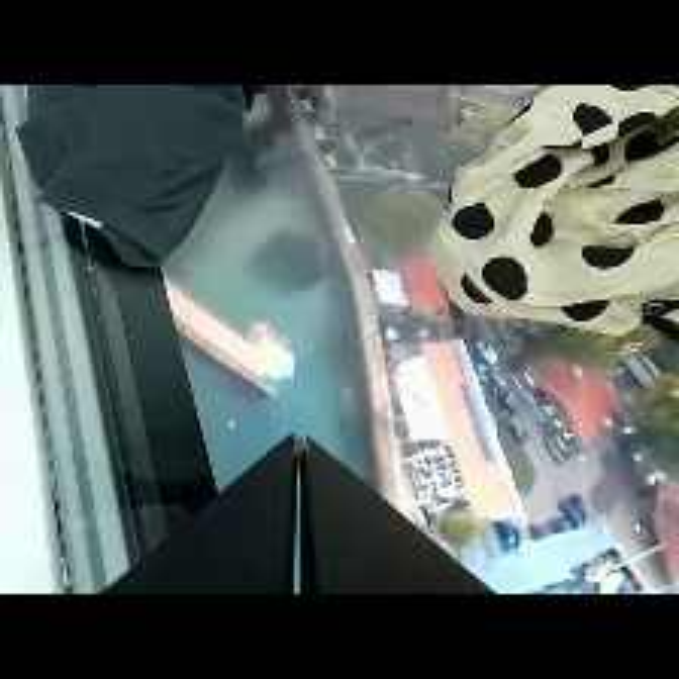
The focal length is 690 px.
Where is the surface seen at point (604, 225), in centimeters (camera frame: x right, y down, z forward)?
(18.7, -9.1, 42.2)

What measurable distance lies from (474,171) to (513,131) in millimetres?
36

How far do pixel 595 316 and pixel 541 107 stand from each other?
12.9 cm

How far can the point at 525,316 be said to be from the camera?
1.424ft

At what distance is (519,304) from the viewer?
0.433m

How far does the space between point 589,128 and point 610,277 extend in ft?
0.284

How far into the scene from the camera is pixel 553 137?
1.298 feet

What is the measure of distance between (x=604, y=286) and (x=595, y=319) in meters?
0.023

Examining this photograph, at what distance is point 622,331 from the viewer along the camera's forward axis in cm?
42.4

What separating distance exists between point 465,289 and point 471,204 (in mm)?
55

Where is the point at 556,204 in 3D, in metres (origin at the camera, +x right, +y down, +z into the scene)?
(0.160, -0.105, 0.428)

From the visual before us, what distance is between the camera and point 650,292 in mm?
420

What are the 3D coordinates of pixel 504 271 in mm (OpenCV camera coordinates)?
(128, -64, 426)

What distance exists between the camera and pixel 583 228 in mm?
431

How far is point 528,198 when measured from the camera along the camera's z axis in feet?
1.327

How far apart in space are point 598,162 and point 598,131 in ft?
0.125

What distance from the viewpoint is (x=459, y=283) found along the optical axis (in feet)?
1.455

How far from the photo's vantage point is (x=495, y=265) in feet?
1.401
